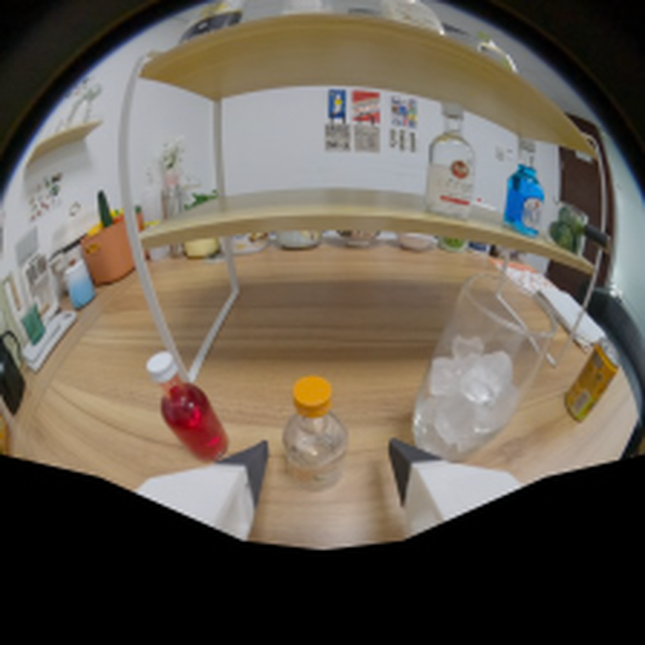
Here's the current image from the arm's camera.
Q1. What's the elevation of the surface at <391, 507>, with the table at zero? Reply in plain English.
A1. Its height is 0.0 centimeters.

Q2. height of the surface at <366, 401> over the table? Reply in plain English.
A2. Its height is 0.0 centimeters.

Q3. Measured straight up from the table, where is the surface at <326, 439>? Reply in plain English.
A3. It's 6.5 centimeters up.

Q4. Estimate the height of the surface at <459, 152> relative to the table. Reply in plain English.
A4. Its height is 21.2 centimeters.

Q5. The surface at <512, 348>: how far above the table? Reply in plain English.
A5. It's 12.4 centimeters up.

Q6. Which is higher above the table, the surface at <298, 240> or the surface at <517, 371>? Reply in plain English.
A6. It's the surface at <517, 371>.

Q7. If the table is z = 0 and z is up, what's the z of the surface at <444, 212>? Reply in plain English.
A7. It's 16.2 centimeters up.

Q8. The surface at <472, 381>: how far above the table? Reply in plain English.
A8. Its height is 9.8 centimeters.

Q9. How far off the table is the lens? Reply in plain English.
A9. It's 18.6 centimeters up.

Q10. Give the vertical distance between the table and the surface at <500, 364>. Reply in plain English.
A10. Its height is 11.4 centimeters.

